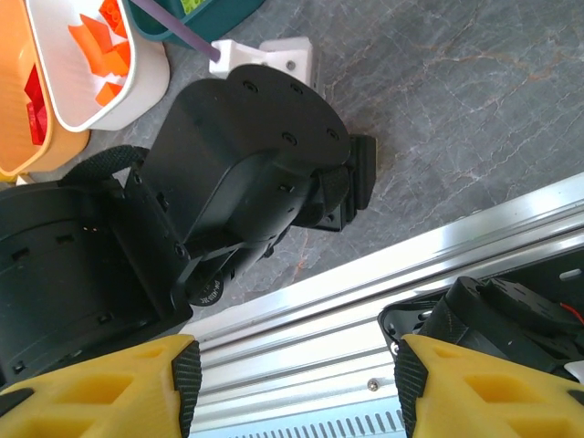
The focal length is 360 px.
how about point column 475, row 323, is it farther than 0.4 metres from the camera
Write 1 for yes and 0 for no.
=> 0
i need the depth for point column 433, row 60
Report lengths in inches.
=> 11.9 inches
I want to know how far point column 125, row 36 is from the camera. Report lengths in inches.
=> 18.2 inches
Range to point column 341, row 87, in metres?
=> 0.341 metres
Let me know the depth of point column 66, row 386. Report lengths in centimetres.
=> 6.4 centimetres
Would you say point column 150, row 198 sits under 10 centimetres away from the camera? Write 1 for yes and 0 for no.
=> 0
